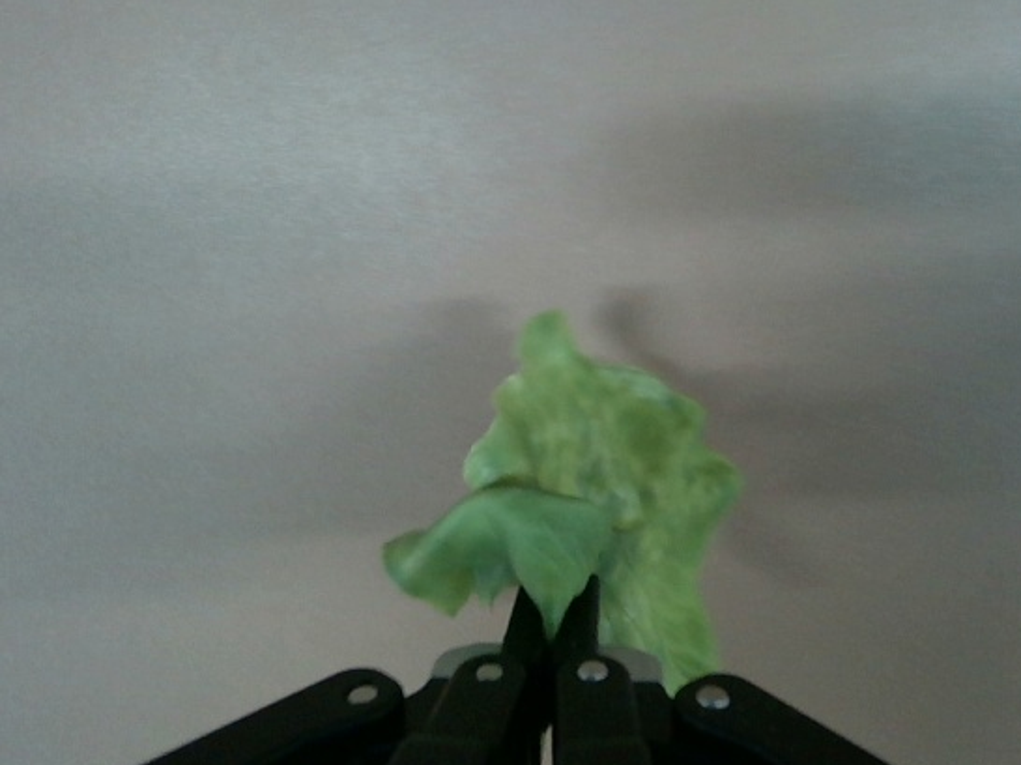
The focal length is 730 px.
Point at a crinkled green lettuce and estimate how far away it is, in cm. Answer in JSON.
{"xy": [591, 476], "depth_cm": 16.0}
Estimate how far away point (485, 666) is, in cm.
11.8
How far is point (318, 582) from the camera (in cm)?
26.6
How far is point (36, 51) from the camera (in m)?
0.219
